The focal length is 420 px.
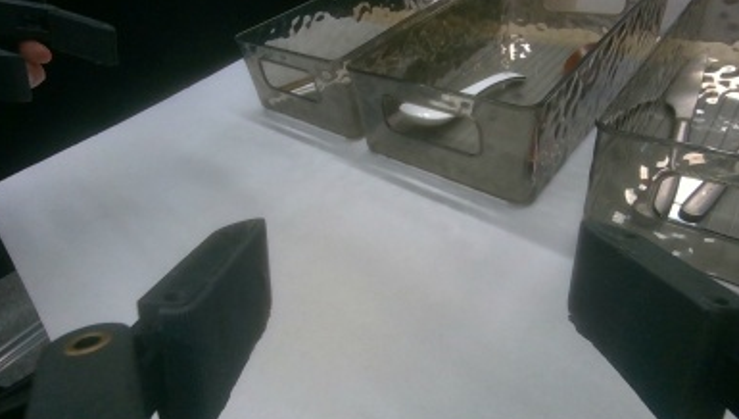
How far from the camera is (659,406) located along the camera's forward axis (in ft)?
0.227

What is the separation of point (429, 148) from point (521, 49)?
0.225m

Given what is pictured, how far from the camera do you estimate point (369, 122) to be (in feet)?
1.102

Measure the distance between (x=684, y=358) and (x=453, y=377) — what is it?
0.502 feet

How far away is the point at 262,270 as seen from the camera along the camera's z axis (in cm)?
8.6

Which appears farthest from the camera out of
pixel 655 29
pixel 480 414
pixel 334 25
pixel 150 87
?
pixel 150 87

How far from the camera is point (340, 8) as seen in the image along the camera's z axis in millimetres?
497

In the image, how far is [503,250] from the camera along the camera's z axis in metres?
0.256

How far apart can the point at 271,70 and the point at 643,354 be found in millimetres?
396

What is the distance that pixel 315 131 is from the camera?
0.405 metres

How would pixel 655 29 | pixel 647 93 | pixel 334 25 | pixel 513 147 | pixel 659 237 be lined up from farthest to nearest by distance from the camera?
pixel 334 25
pixel 655 29
pixel 647 93
pixel 513 147
pixel 659 237

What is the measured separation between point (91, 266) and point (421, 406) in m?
0.275

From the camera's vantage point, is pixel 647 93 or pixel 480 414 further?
pixel 647 93

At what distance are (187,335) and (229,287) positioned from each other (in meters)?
0.012

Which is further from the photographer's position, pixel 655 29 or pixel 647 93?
pixel 655 29

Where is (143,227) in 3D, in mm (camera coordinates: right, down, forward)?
(-187, 15, 348)

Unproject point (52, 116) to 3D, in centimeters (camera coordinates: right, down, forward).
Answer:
(-43.7, -12.9, 58.6)

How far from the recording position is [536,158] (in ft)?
0.832

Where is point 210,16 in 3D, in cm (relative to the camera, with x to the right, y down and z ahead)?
(-26.8, -32.6, 71.2)

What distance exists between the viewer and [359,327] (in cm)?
23.7

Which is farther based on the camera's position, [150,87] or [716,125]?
[150,87]

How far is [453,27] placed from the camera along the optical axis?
0.408m

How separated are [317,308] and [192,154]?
0.249m
